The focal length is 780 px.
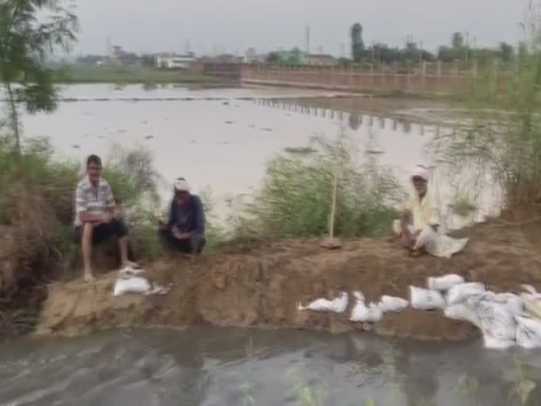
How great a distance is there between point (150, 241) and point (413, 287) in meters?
2.85

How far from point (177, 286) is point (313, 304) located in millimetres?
1356

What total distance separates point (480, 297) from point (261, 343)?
6.79 feet

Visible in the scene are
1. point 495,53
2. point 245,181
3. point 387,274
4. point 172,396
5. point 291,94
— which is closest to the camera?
point 172,396

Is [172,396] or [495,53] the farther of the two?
[495,53]

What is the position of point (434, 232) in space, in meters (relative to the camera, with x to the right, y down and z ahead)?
(1.62, 0.29, 7.70)

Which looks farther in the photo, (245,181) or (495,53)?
(245,181)

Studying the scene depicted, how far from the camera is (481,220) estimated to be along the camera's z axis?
356 inches

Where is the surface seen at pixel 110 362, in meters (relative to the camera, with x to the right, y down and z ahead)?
(-1.39, 1.39, 6.79)

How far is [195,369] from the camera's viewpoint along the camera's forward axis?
6702mm

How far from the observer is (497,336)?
6997 millimetres

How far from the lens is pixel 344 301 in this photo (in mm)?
7517

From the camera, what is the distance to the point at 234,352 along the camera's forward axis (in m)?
7.03

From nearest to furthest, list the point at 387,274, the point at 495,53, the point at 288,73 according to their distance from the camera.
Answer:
the point at 387,274 → the point at 495,53 → the point at 288,73

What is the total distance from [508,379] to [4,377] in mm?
4131

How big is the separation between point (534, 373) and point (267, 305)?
2563mm

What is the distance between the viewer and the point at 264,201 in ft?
30.0

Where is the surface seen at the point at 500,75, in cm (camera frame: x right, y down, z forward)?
(257, -142, 873)

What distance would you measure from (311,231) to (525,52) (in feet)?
10.3

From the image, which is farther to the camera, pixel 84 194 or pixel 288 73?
pixel 288 73

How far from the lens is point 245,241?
8.51 meters

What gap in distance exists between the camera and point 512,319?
23.2ft

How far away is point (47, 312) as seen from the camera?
7523 millimetres
